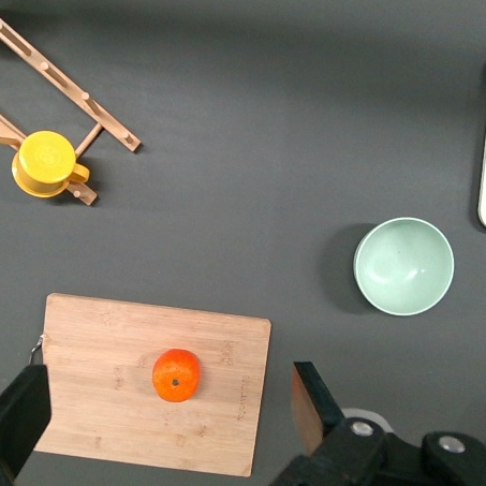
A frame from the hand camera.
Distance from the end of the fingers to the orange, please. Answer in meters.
0.416
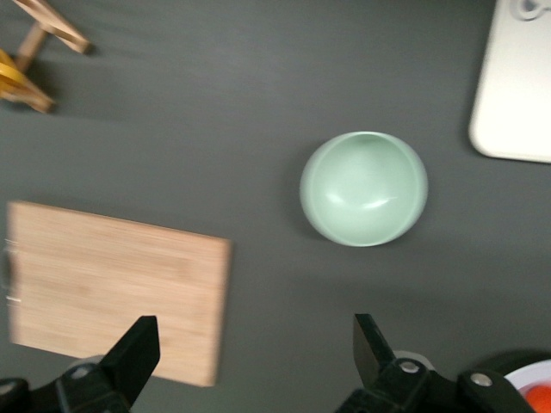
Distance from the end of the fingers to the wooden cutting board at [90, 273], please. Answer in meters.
0.434
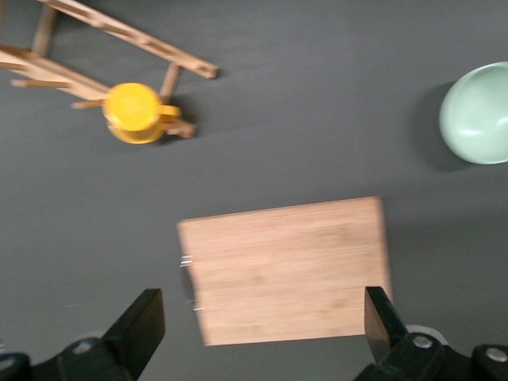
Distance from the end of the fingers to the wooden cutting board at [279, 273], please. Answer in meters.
0.432
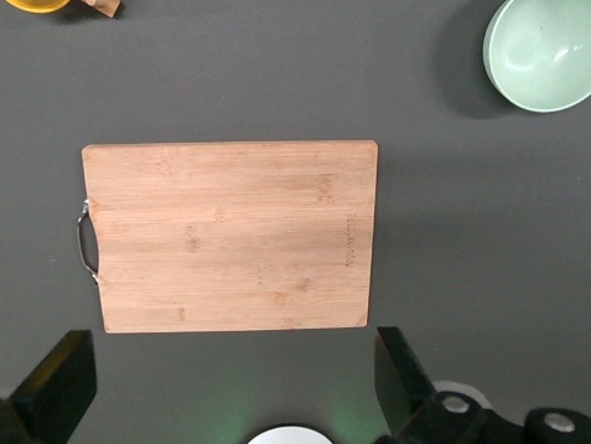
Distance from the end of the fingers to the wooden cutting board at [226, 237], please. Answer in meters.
0.405
